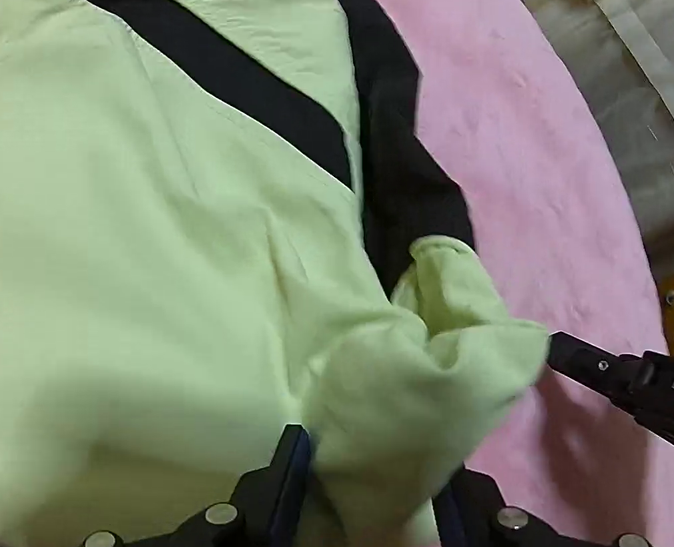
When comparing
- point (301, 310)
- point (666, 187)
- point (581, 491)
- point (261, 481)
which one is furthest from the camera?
point (666, 187)

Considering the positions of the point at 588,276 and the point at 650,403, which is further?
the point at 588,276

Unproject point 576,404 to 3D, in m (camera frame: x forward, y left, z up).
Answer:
(0.197, -0.137, -0.071)

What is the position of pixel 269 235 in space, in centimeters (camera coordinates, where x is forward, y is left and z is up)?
(14.1, 2.3, 1.4)

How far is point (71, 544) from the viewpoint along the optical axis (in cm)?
8.1

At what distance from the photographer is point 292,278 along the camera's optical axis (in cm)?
13.5

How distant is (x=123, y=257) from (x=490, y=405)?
0.356 ft

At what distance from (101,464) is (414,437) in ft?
0.28

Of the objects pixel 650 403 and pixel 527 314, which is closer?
pixel 650 403

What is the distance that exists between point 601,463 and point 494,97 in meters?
0.26

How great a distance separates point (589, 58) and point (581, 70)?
4.0cm

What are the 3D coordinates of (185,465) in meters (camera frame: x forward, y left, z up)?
(0.104, 0.045, -0.054)

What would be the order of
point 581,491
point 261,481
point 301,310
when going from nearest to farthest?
point 261,481 → point 301,310 → point 581,491

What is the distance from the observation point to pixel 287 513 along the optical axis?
75 mm

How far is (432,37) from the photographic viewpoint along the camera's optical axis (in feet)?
0.91

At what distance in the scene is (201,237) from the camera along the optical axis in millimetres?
131

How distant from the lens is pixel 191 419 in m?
0.11

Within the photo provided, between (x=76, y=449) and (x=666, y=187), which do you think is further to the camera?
(x=666, y=187)

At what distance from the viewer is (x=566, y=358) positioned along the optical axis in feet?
0.55

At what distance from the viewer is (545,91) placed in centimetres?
31.2

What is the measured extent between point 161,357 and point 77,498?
0.05 meters

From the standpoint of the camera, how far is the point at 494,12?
13.53 inches

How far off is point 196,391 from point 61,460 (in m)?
0.05
